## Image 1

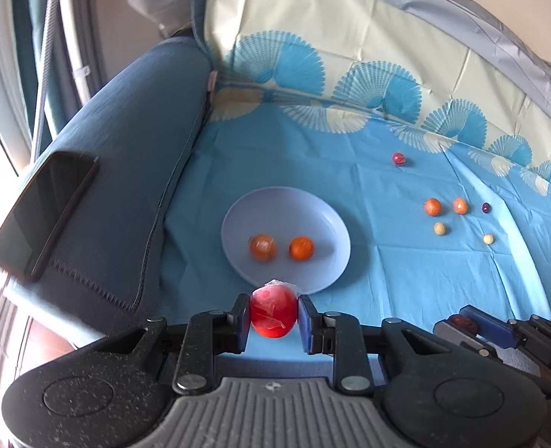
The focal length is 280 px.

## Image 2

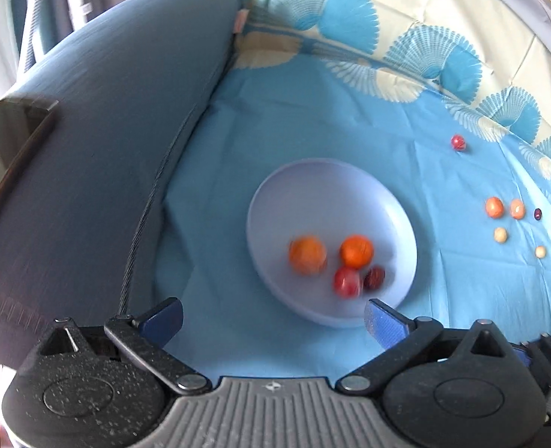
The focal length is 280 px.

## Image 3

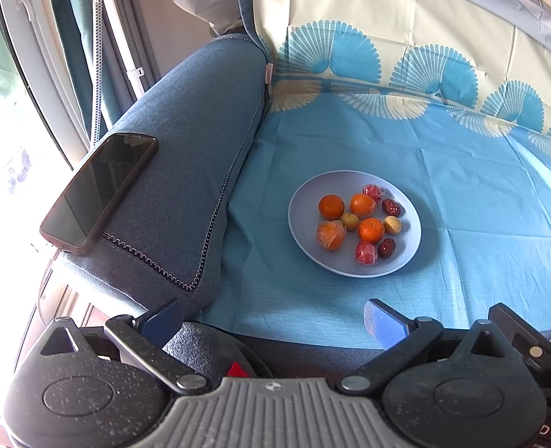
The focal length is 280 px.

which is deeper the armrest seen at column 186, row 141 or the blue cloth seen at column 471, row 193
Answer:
the blue cloth
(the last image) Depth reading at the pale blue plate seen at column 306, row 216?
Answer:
40.2 centimetres
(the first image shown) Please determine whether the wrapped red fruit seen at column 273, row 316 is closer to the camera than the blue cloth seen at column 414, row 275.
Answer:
yep
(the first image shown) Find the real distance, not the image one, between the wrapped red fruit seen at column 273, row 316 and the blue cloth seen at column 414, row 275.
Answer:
38.8 centimetres
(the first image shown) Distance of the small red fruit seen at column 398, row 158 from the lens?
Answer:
59.9 centimetres
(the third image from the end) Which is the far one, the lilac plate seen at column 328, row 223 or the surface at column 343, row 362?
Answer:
the lilac plate seen at column 328, row 223
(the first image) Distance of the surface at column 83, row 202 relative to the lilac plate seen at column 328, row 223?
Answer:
36.1 centimetres
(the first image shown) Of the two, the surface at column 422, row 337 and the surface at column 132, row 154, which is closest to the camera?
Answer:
the surface at column 422, row 337
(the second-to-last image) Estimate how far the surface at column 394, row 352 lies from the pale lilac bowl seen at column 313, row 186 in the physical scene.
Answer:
27.3 centimetres
